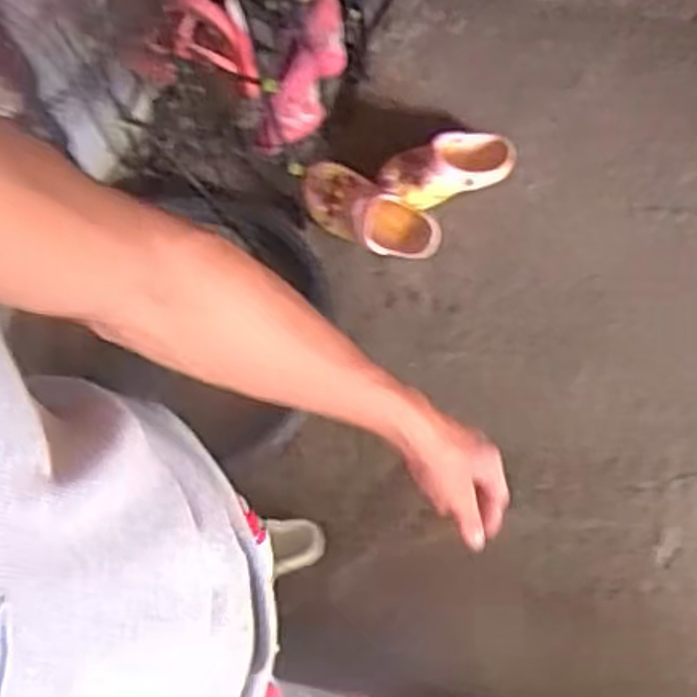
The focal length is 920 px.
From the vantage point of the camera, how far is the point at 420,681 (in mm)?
1378

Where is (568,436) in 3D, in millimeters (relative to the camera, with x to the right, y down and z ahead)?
(354, 142, 1452)

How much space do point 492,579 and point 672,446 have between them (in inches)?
14.15

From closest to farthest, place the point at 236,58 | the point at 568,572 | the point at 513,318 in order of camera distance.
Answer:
1. the point at 236,58
2. the point at 568,572
3. the point at 513,318

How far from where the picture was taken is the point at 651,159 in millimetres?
1600

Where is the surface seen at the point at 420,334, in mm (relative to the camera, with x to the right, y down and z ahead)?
(122, -22, 1541)

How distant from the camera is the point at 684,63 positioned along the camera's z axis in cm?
166.1

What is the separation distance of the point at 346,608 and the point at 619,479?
0.48 meters

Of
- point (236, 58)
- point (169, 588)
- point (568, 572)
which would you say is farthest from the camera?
point (568, 572)

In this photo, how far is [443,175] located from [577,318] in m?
0.33

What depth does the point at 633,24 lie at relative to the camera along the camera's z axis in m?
1.68

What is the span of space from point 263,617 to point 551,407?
996mm

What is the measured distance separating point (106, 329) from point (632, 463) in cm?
112.5

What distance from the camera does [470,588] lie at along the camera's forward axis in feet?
4.62

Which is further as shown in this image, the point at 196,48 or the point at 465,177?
the point at 465,177

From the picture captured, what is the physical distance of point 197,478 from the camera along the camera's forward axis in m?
0.55

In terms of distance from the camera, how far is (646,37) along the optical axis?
1676 millimetres

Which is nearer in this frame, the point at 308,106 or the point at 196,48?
the point at 196,48

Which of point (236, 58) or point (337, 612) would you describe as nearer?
point (236, 58)

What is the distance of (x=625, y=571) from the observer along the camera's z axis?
4.482 ft

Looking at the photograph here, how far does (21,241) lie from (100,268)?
61mm

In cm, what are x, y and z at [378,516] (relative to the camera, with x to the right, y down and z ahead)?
(4.9, 26.8, 144.9)

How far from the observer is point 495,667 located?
1.36m
